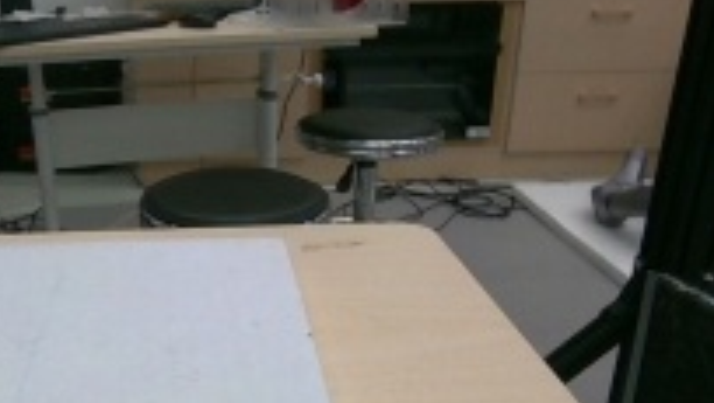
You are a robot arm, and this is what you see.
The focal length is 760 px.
Depth of the spot at pixel (397, 78) from the viewer? Roughly is fine. 2.8 m
From where this photo was taken, how far away is the spot at pixel (89, 219)? Roughly is fine. 2.3 m
In this image, is the spot at pixel (5, 148) over 1.7 m away from the camera? Write 1 for yes and 0 for no. 1
Give the depth of the spot at pixel (89, 176) relative to the camera. Roughly is fine. 2.7 m
Depth estimate for the spot at pixel (145, 145), please. Roughly is fine. 1.9 m
What is the distance between the camera and the spot at pixel (572, 33)? Roughly is fine. 2.8 m
